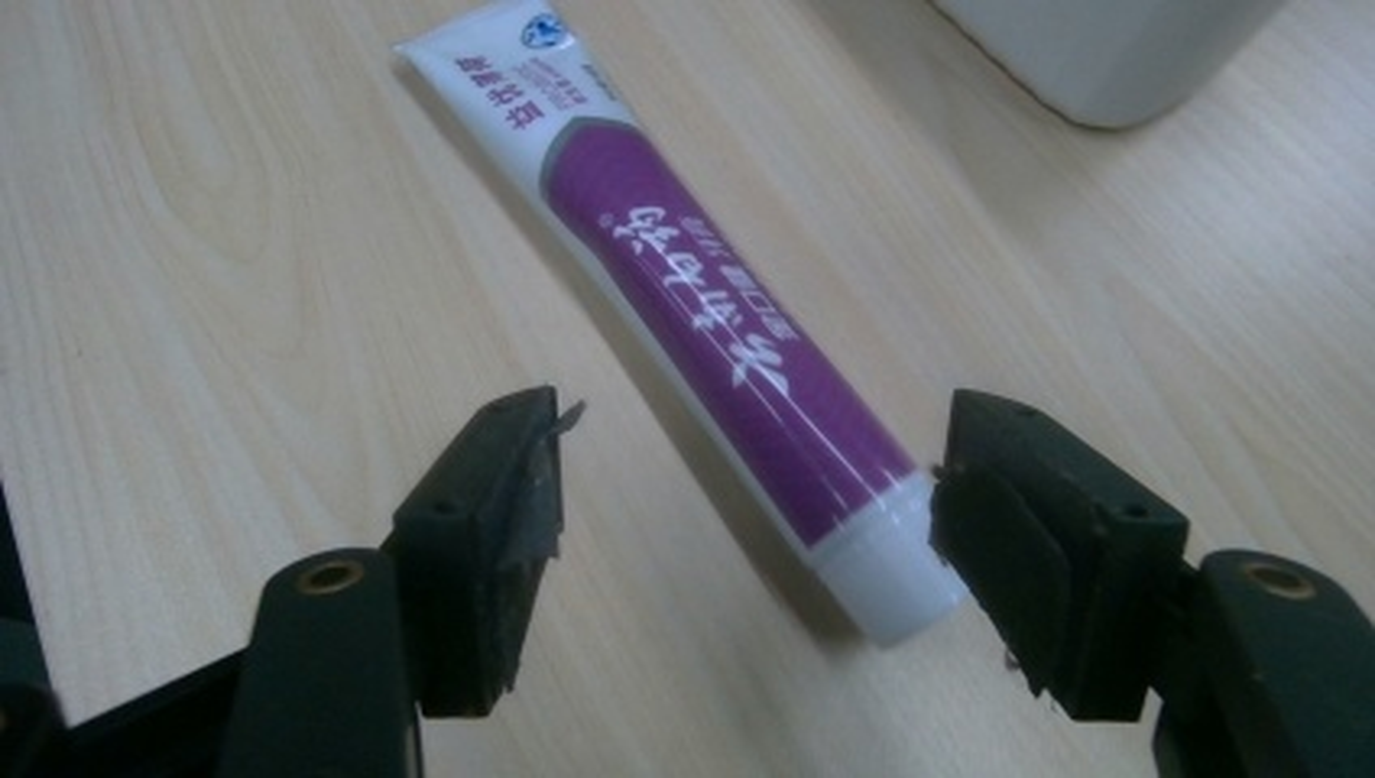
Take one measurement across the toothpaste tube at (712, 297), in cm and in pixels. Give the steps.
Actual span: about 2.7 cm
Edge pixels: (650, 348), (748, 269)
Span in the image = sqrt((748 - 650)^2 + (348 - 269)^2) = 126 px
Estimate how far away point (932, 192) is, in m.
0.196
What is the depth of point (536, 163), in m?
0.166
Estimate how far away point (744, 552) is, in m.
0.155
